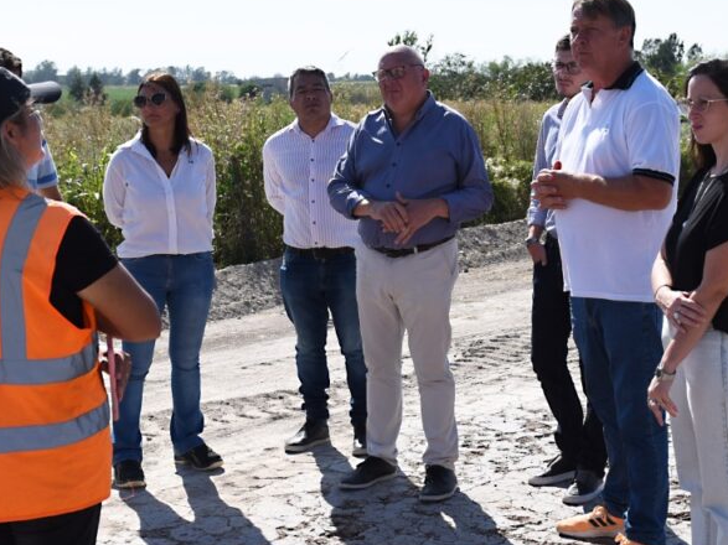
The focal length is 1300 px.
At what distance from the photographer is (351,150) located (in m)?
6.12

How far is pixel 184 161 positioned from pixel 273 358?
279cm

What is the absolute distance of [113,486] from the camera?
20.0 feet

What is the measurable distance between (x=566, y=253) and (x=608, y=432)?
0.82 meters

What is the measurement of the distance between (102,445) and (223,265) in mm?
9004

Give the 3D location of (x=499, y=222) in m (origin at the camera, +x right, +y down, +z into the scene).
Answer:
(1.54, -0.57, 15.03)

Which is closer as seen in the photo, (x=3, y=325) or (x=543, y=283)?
(x=3, y=325)

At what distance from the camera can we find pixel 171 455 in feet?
21.9

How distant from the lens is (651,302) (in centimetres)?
492

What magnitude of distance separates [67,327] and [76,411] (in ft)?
0.72

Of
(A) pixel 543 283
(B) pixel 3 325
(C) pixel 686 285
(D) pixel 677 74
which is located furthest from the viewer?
(D) pixel 677 74

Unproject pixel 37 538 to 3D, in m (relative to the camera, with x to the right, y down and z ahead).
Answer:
(-0.79, 0.65, 3.10)

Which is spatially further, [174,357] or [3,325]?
[174,357]

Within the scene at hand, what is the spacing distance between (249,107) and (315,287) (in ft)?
24.4

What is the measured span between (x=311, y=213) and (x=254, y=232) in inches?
234

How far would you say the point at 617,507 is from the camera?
544 centimetres

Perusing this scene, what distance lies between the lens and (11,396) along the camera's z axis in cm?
306

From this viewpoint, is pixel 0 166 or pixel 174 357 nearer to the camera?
pixel 0 166

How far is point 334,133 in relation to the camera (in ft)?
22.6

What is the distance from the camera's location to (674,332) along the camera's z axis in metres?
4.30

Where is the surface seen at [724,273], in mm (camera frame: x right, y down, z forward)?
(1113, 3, 4101)

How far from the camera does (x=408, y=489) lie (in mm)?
6058

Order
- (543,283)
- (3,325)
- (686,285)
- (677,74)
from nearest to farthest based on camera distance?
(3,325), (686,285), (543,283), (677,74)
